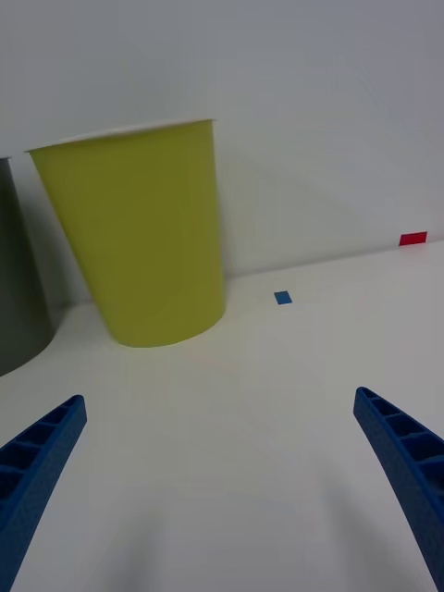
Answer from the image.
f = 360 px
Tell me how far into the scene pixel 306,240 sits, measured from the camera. Maybe 56.9 centimeters.
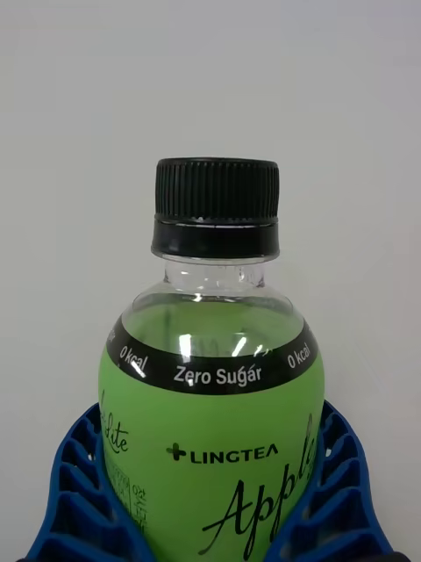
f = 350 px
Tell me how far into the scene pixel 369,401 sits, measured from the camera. Maybe 18.2 centimeters.
